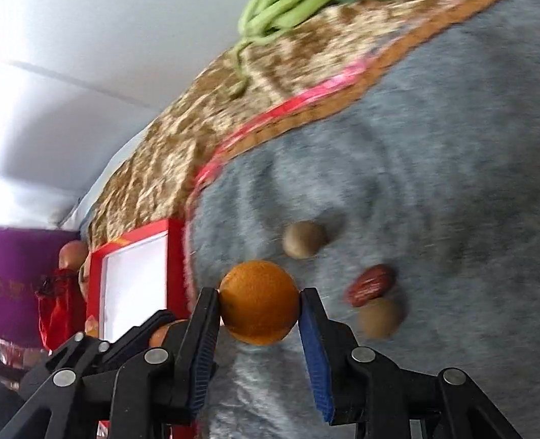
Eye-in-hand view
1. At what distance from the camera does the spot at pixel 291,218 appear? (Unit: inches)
7.9 inches.
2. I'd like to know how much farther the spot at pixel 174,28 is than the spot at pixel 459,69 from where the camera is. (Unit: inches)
5.8 inches.
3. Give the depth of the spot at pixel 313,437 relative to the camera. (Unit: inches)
6.1 inches.
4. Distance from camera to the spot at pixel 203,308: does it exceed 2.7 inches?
Yes.
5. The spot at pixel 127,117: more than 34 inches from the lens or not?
No.
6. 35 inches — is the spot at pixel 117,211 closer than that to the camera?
Yes.
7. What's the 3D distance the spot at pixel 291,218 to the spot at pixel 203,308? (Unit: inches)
4.2 inches.
